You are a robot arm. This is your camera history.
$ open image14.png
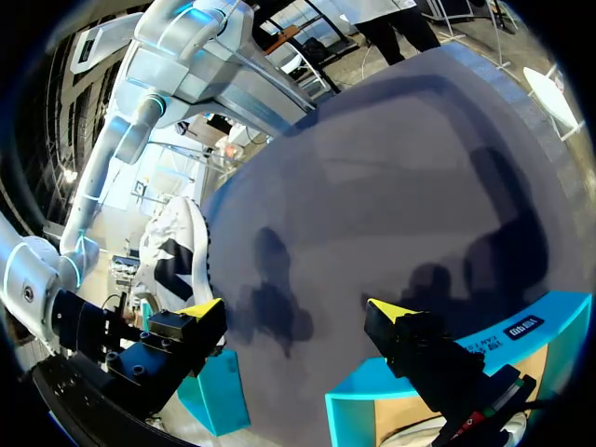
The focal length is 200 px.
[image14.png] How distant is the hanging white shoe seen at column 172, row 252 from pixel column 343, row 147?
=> Approximately 0.406 meters.
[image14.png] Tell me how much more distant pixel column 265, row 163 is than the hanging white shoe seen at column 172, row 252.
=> Approximately 0.362 meters.
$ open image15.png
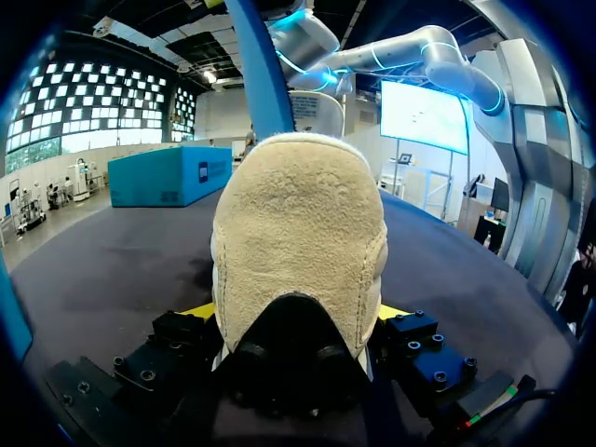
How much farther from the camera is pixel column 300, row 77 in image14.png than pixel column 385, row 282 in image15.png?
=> 1.919 meters.
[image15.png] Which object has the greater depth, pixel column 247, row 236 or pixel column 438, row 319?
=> Pixel column 438, row 319.
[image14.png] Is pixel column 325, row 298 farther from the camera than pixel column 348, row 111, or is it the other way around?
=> Pixel column 348, row 111.
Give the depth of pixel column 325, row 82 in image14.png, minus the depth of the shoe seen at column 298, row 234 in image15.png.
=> 1.572 meters.
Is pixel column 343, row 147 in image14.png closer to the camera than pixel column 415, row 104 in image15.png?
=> Yes.
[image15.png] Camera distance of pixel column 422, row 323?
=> Approximately 0.069 meters.
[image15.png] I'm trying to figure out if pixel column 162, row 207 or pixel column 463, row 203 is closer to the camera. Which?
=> Pixel column 162, row 207.
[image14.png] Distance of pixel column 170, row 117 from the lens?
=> Approximately 0.614 meters.
